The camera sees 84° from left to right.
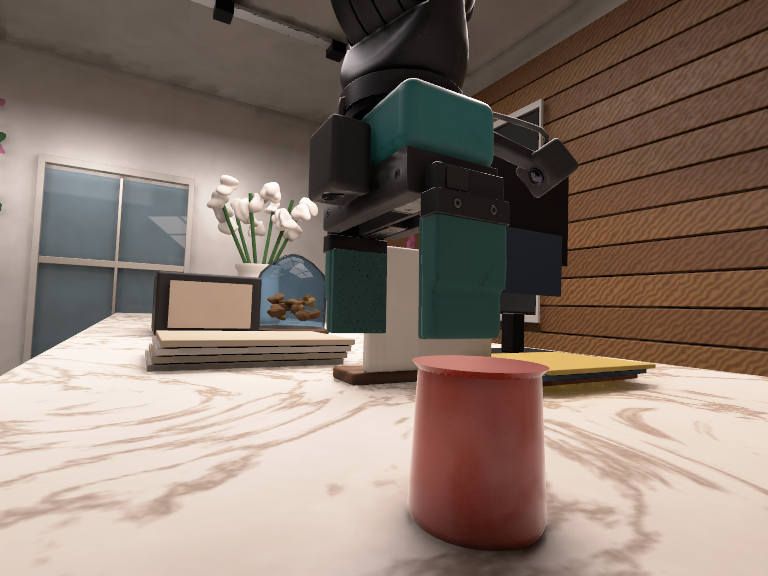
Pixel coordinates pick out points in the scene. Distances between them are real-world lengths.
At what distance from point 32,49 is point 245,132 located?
2.110 m

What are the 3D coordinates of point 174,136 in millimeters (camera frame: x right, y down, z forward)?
(-2391, -1729, 4867)

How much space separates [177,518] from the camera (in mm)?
235

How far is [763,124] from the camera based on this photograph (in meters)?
2.235

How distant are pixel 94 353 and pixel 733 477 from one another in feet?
3.542

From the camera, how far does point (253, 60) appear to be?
435.1 centimetres

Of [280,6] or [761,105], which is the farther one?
[280,6]

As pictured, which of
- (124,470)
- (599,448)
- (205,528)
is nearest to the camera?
(205,528)

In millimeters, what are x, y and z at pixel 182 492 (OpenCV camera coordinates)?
(-126, 128, 267)

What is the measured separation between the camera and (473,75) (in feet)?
14.468

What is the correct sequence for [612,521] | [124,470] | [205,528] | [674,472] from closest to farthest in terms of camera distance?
[205,528], [612,521], [124,470], [674,472]

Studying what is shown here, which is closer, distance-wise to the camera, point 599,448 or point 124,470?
point 124,470

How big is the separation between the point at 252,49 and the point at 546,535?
4.838 meters

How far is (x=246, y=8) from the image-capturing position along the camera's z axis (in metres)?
3.527

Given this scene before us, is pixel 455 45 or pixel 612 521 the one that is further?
pixel 612 521

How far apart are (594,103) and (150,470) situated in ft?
11.812

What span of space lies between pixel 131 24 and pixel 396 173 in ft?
16.095

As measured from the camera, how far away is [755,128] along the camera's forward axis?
226.4cm

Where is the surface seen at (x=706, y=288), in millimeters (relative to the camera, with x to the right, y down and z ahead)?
(1830, 3, 2419)

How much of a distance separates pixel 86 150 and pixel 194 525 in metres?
5.411

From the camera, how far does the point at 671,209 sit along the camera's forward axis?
2603 mm

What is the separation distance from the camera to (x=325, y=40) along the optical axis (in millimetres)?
3876

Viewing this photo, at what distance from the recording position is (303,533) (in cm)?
22.4
